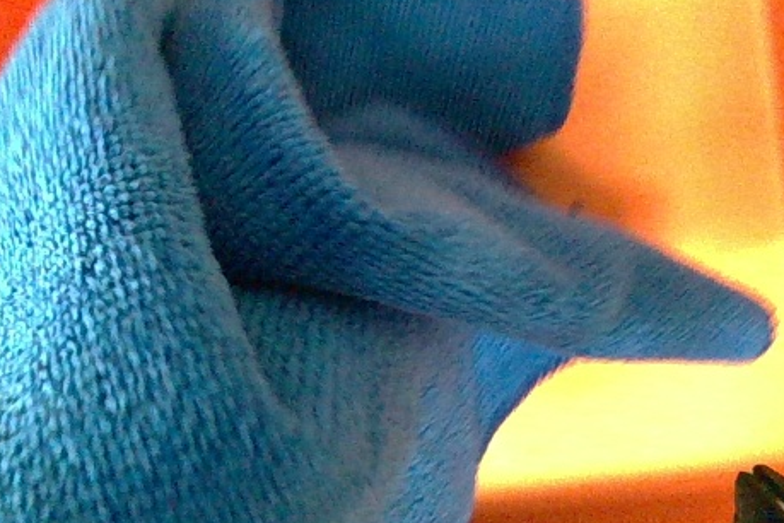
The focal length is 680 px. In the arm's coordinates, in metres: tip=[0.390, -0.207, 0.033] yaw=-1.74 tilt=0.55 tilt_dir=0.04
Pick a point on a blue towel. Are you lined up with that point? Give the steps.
Blue towel: at (216, 342)
Going straight down, the gripper lands at: (454, 406)
Gap right in the picture ≈ -0.022 m
Gap up in the picture ≈ 0.021 m
Picture right, in the arm's axes = (cos(yaw), sin(yaw)) = (cos(-1.74), sin(-1.74)) = (-0.168, -0.986)
Picture up, in the arm's axes = (-sin(yaw), cos(yaw)) = (0.986, -0.168)
Move = gap right * picture right + gap up * picture up = -0.022 * (-0.168, -0.986) + 0.021 * (0.986, -0.168) = (0.024, 0.018) m
New position = tip + move = (0.390, -0.207) + (0.024, 0.018) = (0.414, -0.189) m
Distance to move = sqrt(0.024^2 + 0.018^2) = 0.030 m
Lined up (within 0.02 m)? 0.030 >= 0.02, so no
